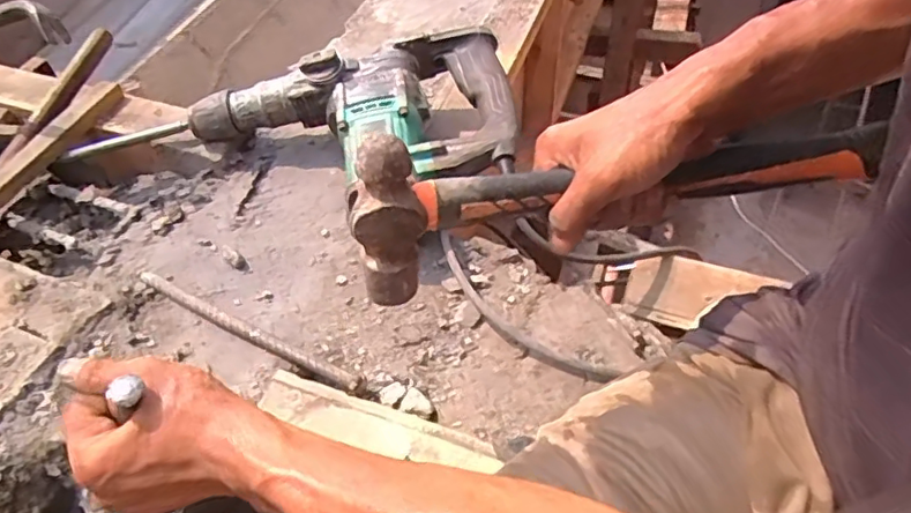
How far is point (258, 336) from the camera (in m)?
0.60
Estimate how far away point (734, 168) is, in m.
0.40
